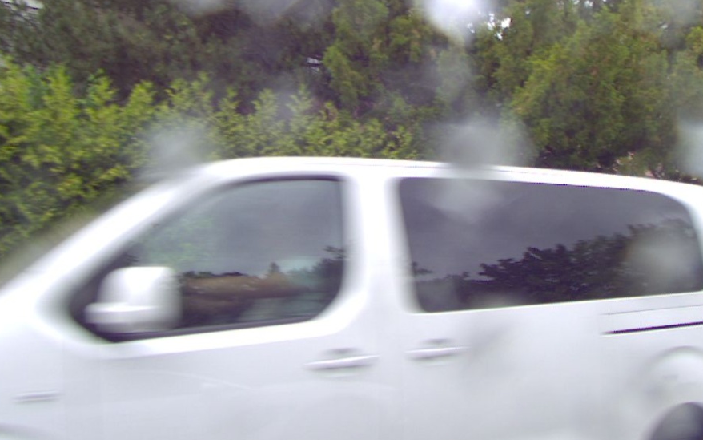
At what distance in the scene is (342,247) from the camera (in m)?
2.97

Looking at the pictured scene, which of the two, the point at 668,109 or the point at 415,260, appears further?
the point at 668,109

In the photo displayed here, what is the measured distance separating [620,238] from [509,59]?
7.57 meters

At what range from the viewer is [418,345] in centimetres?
313

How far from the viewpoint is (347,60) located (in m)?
12.3

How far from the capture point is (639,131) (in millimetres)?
11619

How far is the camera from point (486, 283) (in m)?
3.38

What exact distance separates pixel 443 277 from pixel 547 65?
709 cm

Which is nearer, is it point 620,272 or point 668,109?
point 620,272

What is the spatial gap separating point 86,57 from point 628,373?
36.0 ft

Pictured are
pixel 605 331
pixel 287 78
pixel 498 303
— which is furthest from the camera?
pixel 287 78

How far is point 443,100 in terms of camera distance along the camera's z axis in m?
12.2

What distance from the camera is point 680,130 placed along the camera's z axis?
35.1 ft

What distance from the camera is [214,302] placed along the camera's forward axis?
278cm

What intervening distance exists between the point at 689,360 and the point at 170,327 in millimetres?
2693

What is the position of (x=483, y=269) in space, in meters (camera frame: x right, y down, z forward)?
(0.56, 0.21, 3.41)

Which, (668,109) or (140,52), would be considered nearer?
(668,109)

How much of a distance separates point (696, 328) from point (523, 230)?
1.21 meters

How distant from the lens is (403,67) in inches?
575

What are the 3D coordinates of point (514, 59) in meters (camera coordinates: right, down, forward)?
(2.21, -2.09, 10.83)

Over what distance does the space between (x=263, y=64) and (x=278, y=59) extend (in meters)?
0.67

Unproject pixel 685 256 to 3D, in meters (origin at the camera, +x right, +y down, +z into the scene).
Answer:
(1.63, 0.17, 3.87)

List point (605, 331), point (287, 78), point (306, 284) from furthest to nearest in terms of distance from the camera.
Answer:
point (287, 78) → point (605, 331) → point (306, 284)
